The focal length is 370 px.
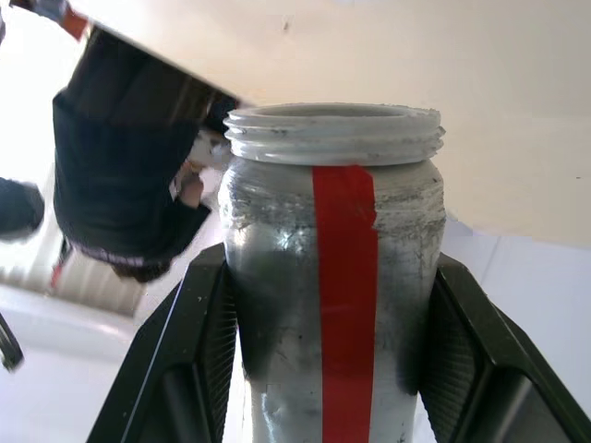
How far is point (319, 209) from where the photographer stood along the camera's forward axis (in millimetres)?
61

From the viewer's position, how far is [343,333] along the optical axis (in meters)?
0.07

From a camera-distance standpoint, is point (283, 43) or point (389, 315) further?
point (283, 43)

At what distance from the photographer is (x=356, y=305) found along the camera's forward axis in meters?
0.07

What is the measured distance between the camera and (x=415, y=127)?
0.209ft

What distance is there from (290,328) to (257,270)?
0.042ft

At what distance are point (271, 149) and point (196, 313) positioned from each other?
0.106 ft

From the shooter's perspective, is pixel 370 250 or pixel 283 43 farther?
pixel 283 43

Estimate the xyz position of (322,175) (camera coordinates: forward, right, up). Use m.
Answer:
(0.061, 0.005, 0.008)

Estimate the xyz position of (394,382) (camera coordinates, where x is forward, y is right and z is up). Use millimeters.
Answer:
(74, 20, -32)

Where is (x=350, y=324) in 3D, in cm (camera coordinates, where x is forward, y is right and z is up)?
(6.7, 1.0, -1.8)

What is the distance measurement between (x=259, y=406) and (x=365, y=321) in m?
0.04

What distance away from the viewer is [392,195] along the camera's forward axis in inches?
2.42

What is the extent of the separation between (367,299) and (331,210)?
0.02 metres

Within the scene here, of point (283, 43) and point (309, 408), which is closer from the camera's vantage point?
point (309, 408)

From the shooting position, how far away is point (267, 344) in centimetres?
7.5

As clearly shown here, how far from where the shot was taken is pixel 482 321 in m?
0.06

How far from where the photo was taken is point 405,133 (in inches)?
2.47

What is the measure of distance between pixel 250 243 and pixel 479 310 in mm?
43

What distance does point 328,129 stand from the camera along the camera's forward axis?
0.198 ft
